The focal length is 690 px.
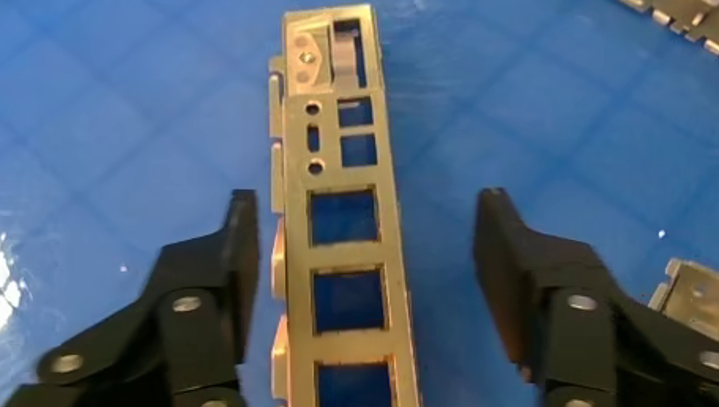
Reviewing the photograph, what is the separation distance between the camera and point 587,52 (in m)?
0.211

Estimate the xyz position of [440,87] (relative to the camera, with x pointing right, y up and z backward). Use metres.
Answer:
(0.024, 0.035, -0.208)

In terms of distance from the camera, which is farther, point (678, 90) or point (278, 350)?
point (678, 90)

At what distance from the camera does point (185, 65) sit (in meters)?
0.216

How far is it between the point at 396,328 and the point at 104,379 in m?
0.065

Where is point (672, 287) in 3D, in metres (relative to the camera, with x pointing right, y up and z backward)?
(0.072, -0.019, -0.161)

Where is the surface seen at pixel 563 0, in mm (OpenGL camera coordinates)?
(65, 65, -222)

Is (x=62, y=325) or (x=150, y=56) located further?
(x=150, y=56)

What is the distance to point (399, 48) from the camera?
21.6 centimetres

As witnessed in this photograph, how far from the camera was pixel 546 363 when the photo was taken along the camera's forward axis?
0.104 m

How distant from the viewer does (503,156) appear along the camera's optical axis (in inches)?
7.65

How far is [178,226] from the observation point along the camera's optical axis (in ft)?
0.614

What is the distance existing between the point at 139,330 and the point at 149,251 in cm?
7.6

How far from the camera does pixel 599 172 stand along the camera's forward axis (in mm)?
190

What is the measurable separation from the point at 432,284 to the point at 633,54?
0.097 meters

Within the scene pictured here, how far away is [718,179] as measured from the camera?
18.7 centimetres

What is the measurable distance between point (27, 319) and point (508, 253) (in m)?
0.124

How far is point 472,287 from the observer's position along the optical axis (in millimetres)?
175

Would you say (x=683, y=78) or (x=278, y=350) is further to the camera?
(x=683, y=78)

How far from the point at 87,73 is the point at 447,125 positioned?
11.6cm

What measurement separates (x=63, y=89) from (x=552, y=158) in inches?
5.94
